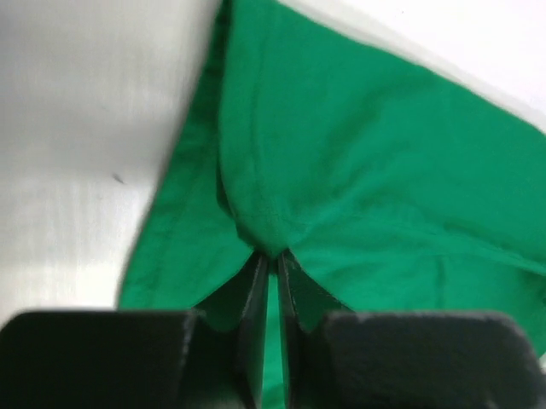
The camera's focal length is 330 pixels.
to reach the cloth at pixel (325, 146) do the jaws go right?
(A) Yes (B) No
(A)
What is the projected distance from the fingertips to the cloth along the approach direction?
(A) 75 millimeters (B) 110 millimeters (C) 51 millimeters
(A)
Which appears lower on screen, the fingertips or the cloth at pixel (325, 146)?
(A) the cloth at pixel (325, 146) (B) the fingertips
(B)
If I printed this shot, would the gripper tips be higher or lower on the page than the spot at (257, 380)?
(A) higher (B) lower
(A)
